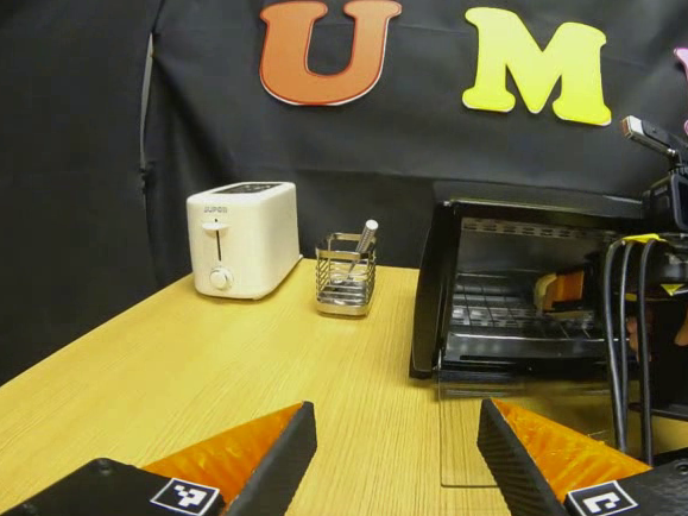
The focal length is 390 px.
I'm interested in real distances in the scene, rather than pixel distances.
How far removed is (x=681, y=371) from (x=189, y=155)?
34.04 inches

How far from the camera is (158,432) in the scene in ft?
0.805

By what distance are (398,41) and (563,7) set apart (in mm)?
395

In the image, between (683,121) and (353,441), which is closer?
(353,441)

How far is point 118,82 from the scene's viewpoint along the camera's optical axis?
59.5 cm

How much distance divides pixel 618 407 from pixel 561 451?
78mm

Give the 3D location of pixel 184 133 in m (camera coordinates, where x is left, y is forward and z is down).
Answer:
(0.352, 0.728, -0.294)

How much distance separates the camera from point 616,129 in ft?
1.974

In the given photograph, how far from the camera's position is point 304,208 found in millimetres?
753

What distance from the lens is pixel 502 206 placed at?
0.261 m

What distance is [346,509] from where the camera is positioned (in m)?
0.187

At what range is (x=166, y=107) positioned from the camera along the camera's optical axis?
0.703 meters

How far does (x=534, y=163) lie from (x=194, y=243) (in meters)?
0.635

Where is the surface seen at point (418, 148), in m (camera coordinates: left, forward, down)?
(-0.140, 0.697, -0.242)

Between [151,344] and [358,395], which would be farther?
[151,344]

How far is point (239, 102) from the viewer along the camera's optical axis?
702mm

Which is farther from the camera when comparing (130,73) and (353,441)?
(130,73)

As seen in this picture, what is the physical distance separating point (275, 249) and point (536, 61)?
0.662 metres

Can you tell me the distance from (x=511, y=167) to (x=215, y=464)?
0.742m

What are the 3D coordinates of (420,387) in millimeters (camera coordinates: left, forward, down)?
(-65, 320, 133)

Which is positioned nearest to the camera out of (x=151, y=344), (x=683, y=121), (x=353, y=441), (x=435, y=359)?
(x=353, y=441)

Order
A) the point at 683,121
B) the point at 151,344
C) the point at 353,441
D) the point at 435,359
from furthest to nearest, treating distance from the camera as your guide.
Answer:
the point at 683,121
the point at 151,344
the point at 435,359
the point at 353,441

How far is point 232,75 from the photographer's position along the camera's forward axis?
686 millimetres
